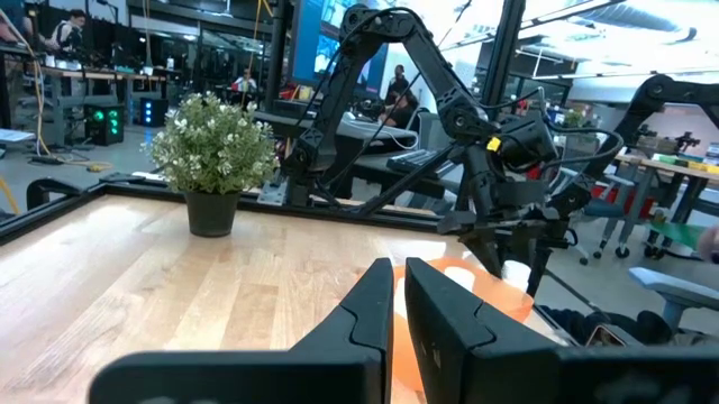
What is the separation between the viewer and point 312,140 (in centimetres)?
68.8

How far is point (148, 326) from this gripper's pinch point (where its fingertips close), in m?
0.34

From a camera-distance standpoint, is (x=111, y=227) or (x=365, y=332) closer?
(x=365, y=332)

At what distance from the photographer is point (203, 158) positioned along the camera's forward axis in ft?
1.57

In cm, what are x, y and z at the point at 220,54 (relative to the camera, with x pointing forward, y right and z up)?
(405.5, -159.0, 170.6)

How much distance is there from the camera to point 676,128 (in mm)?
2692

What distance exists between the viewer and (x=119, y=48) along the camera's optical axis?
139.74 inches

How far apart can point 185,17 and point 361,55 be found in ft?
13.83

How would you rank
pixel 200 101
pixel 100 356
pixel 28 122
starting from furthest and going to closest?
pixel 28 122, pixel 200 101, pixel 100 356

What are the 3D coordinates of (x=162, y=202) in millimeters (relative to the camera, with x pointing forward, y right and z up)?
(650, -360, 7)

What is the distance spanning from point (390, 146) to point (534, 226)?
0.73 metres

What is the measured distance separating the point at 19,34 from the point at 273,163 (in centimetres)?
358.6

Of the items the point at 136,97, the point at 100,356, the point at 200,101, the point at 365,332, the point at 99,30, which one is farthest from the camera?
the point at 136,97

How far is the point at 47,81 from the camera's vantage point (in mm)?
2964

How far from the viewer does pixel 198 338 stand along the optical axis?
1.140 feet

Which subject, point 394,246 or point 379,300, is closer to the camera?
point 379,300

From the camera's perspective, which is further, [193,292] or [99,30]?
[99,30]

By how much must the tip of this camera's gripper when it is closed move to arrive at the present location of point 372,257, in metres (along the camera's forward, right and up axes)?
(0.486, 0.006, -0.065)

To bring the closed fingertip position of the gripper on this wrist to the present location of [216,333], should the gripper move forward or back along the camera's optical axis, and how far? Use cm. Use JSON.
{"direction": "forward", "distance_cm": 24.7}

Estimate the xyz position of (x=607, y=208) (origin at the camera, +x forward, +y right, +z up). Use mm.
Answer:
(2960, 2009, -15)

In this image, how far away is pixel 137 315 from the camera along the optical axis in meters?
0.36

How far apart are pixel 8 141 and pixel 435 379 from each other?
3701 millimetres

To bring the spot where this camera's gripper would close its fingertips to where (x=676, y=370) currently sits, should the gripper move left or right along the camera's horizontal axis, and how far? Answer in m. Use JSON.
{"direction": "right", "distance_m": 0.021}

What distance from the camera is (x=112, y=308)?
0.36m

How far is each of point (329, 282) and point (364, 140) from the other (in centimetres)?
60.2

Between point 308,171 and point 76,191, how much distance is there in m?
0.38

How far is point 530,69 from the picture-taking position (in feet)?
11.60
